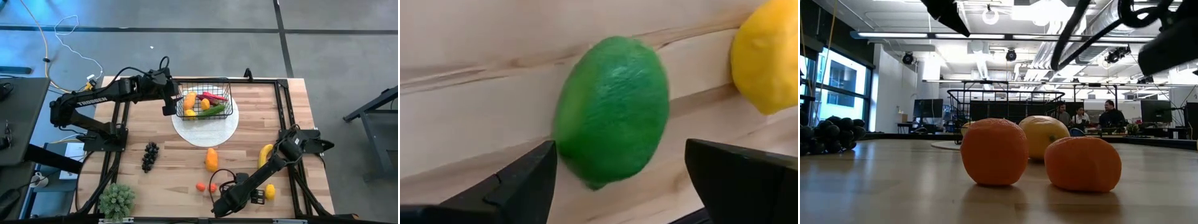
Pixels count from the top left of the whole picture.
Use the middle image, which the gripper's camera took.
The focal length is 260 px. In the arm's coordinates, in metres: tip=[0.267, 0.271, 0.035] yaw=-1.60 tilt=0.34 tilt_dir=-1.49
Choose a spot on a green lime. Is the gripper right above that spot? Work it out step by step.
Green lime: at (614, 109)
Spot straight below the gripper: (621, 147)
Error right in the image ≈ -0.002 m
Error up in the image ≈ 0.017 m
Image right, in the arm's axes = (cos(yaw), sin(yaw)) = (cos(-1.60), sin(-1.60)) = (-0.029, -1.000)
Image up, in the arm's axes = (-sin(yaw), cos(yaw)) = (1.000, -0.029)
Move = error right · image right + error up · image up = -0.002 · (-0.029, -1.000) + 0.017 · (1.000, -0.029) = (0.017, 0.002) m
Target = tip + move = (0.267, 0.271) + (0.017, 0.002) = (0.284, 0.273) m
Distance to move = √(0.017² + 0.002²) = 0.017 m
Lined up (within 0.02 m)? 0.017 < 0.02, so yes
